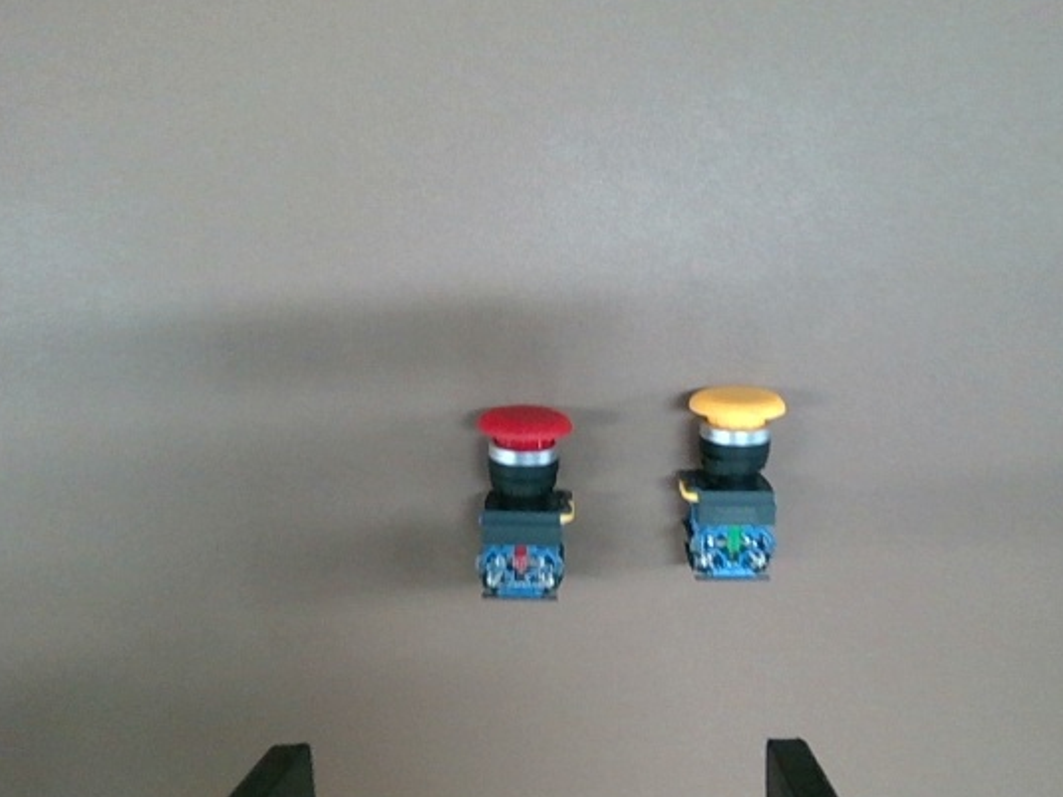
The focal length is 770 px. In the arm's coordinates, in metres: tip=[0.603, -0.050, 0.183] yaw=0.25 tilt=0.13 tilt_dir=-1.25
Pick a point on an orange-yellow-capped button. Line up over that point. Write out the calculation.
Orange-yellow-capped button: pixel (730, 406)
Going straight down, the gripper lands at: (556, 528)
Offset right in the picture ~ 0.069 m
Offset up in the picture ~ 0.049 m
Picture right, in the arm's axes = (cos(yaw), sin(yaw)) = (cos(0.25), sin(0.25)) = (0.969, 0.247)
Picture up, in the arm's axes = (-sin(yaw), cos(yaw)) = (-0.247, 0.969)
Move = offset right * picture right + offset up * picture up = 0.069 * (0.969, 0.247) + 0.049 * (-0.247, 0.969) = (0.055, 0.065) m
Goal = tip + move = (0.603, -0.050) + (0.055, 0.065) = (0.658, 0.015) m
Distance to move = sqrt(0.055**2 + 0.065**2) = 0.085 m
Already lined up (within 0.02 m)? 0.085 >= 0.02, so no
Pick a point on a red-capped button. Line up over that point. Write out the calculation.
Red-capped button: pixel (517, 426)
Going straight down, the gripper lands at: (556, 528)
Offset right in the picture ~ -0.015 m
Offset up in the picture ~ 0.042 m
Picture right, in the arm's axes = (cos(yaw), sin(yaw)) = (cos(0.25), sin(0.25)) = (0.969, 0.247)
Picture up, in the arm's axes = (-sin(yaw), cos(yaw)) = (-0.247, 0.969)
Move = offset right * picture right + offset up * picture up = -0.015 * (0.969, 0.247) + 0.042 * (-0.247, 0.969) = (-0.025, 0.037) m
Goal = tip + move = (0.603, -0.050) + (-0.025, 0.037) = (0.578, -0.013) m
Distance to move = sqrt((-0.025)**2 + 0.037**2) = 0.045 m
Already lined up (within 0.02 m)? 0.045 >= 0.02, so no
